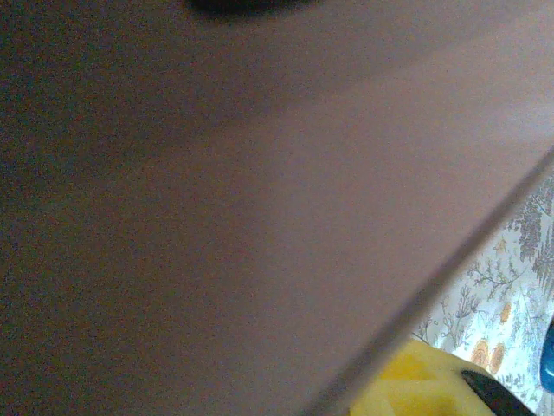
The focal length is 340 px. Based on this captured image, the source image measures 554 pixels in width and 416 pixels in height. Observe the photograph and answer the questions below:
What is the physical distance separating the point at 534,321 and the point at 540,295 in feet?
0.089

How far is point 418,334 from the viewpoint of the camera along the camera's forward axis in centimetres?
19.6

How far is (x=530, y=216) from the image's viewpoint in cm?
29.7

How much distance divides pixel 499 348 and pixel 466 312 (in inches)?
3.51

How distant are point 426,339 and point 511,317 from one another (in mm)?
147

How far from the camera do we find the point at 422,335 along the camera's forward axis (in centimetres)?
20.0

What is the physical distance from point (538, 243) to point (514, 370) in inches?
4.79

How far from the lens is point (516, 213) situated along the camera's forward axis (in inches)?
10.81

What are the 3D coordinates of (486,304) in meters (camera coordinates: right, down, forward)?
(0.162, 0.074, 0.257)

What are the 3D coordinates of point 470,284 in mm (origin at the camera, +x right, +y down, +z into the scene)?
(136, 53, 234)

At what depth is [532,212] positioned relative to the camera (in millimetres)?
301

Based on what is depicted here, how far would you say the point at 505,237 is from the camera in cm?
26.5

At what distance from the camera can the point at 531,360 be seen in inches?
13.67

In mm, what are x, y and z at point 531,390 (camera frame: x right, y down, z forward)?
(273, 193, 358)

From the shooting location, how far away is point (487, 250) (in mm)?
246

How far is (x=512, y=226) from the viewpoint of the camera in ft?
0.891
